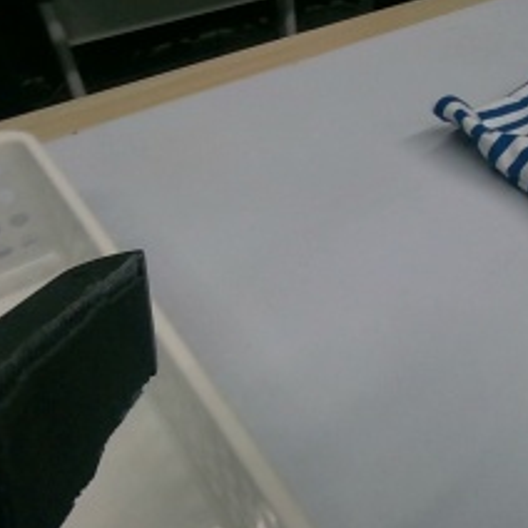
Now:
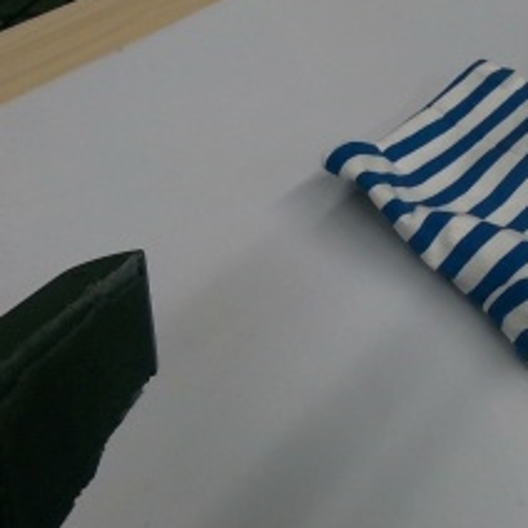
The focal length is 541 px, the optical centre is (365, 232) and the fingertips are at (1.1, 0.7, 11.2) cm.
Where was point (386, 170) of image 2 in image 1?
[475, 116]
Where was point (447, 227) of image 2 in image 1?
[514, 142]
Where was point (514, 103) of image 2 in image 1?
out of view
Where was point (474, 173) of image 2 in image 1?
out of view
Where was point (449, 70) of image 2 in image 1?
[526, 81]
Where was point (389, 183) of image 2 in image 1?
[477, 120]
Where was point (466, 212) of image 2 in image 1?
out of view
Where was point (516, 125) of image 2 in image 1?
out of view
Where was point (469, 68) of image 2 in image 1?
out of view
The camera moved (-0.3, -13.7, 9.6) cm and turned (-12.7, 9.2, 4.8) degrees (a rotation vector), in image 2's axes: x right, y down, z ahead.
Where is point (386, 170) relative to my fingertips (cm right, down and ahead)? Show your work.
In image 1: (475, 116)
Lens distortion: small
Corrected for the turn = (475, 116) rotated by (12.7, -9.2, -4.8) degrees = (376, -20)
Parallax in y = -20 - 170 = -190 px
Pixels from centre = -20 - 232 = -252 px
Depth = (focal length × move down - pixels from centre × move ahead) / parallax = (541 × (-13.7) - (-252) × 9.6) / (-190) = (-7411.7 - (-2419.2)) / (-190) = -4992.5 / (-190) = 26.3 cm
Right of the camera = (x - centre x) × depth / focal length = (386 - 365) × 26.3 / 541 = 1.0 cm
Down from the camera = (y - centre y) × depth / focal length = (170 - 232) × 26.3 / 541 = -3.0 cm
From the fingertips = (right, down, depth) - fingertips = (1.0, -3.0, 26.3) - (1.1, 0.7, 11.2) = (-0.1, -3.7, 15.1) cm
Between the fingers? no
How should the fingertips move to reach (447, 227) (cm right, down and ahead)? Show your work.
In image 1: (514, 142)
Lens distortion: small
Corrected for the turn = (514, 142) rotated by (12.7, -9.2, -4.8) degrees = (417, 7)
Parallax in y = 7 - 227 = -220 px
Pixels from centre = 7 - 232 = -225 px
Depth = (focal length × move down - pixels from centre × move ahead) / parallax = (541 × (-13.7) - (-225) × 9.6) / (-220) = (-7411.7 - (-2160)) / (-220) = -5251.7 / (-220) = 23.9 cm
Right of the camera = (x - centre x) × depth / focal length = (447 - 365) × 23.9 / 541 = 3.6 cm
Down from the camera = (y - centre y) × depth / focal length = (227 - 232) × 23.9 / 541 = -0.2 cm
From the fingertips = (right, down, depth) - fingertips = (3.6, -0.2, 23.9) - (1.1, 0.7, 11.2) = (2.5, -0.9, 12.7) cm
Between the fingers? no
